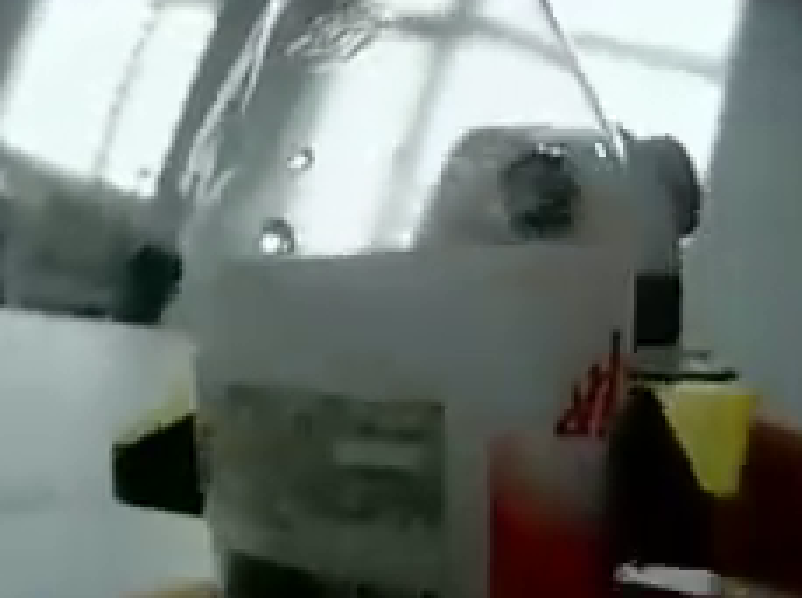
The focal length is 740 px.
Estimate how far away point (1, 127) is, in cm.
403.3
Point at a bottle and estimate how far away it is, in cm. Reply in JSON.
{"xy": [411, 225], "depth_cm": 7.5}
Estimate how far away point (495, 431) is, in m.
0.073
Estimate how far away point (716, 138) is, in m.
2.409
